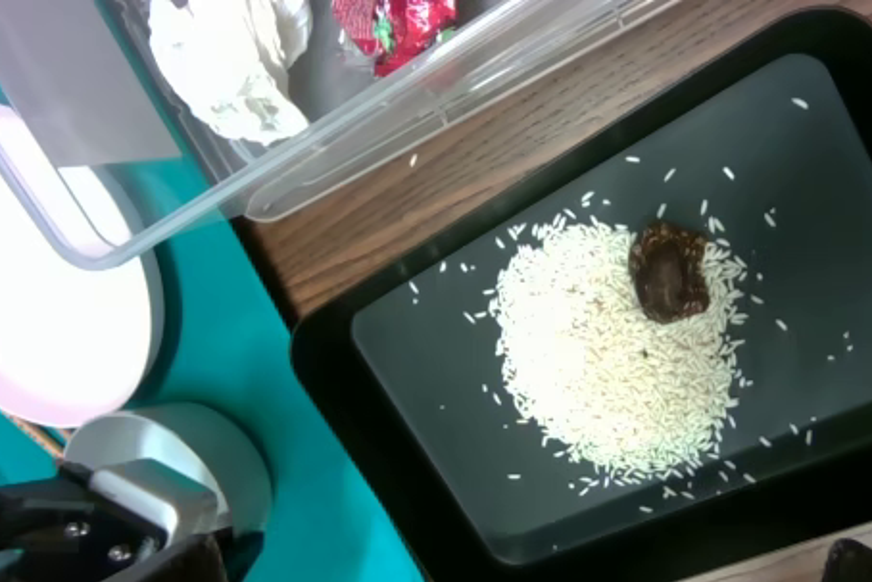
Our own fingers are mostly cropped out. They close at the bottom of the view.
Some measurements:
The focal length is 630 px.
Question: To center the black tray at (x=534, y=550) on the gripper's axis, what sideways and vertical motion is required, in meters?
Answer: Shift 0.008 meters right and 0.174 meters down.

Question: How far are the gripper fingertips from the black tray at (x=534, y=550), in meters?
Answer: My estimate: 0.259 meters.

